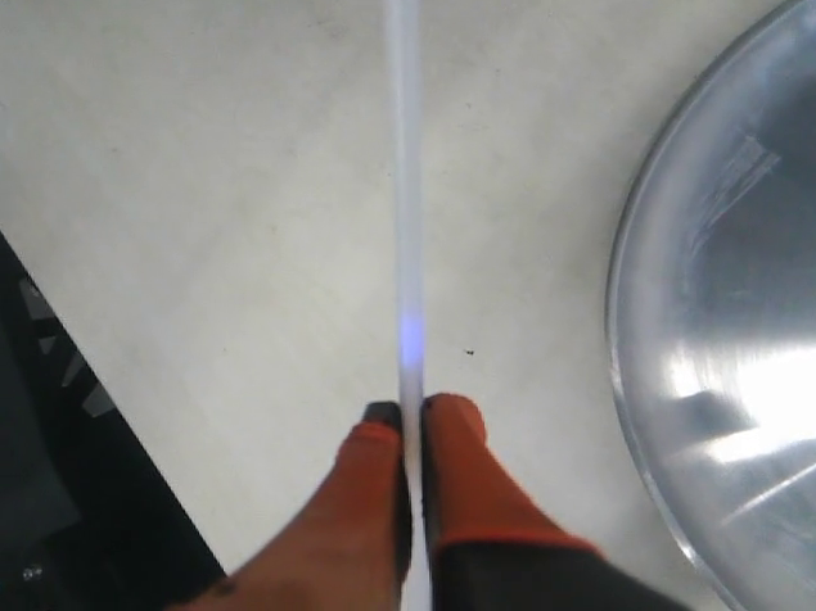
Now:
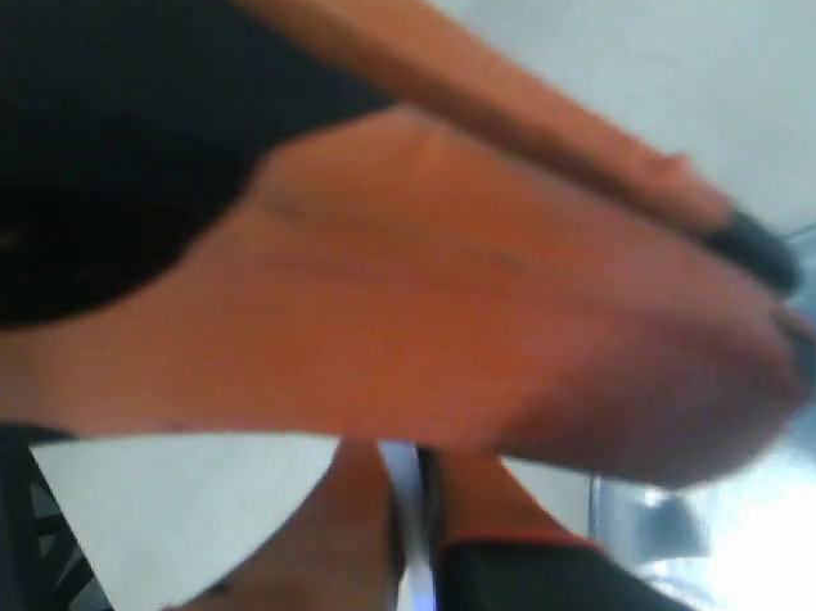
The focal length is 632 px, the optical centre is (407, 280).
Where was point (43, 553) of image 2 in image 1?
[44, 352]
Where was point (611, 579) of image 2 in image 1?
on the gripper
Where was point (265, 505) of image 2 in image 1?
[266, 300]
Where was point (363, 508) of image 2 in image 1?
on the gripper
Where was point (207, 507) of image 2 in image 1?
[206, 302]
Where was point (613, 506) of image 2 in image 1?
[646, 297]
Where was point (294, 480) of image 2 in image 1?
[297, 275]
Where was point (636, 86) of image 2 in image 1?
out of view
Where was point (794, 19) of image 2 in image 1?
out of view
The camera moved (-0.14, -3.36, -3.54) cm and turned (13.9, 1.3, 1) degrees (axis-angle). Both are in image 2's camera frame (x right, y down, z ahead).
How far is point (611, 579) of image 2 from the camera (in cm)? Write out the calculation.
In image 1: it moves with the camera, so can't triangulate
Depth by eye ≈ 6.2 cm
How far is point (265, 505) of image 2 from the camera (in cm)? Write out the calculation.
In image 1: (266, 300)
Lens distortion: small
With the camera's turn undone = (266, 300) rotated by (-13.9, -1.3, -1) degrees = (247, 461)
Disparity in y = 461 − 505 = -44 px
Pixels from centre = 461 − 280 = 181 px
Depth = (focal length × move down − pixels from centre × move ahead) / disparity = (632 × (-3.36) − 181 × (-3.54)) / (-44) = (-2123.52 − (-640.74)) / (-44) = -1482.78 / (-44) = 33.7 cm
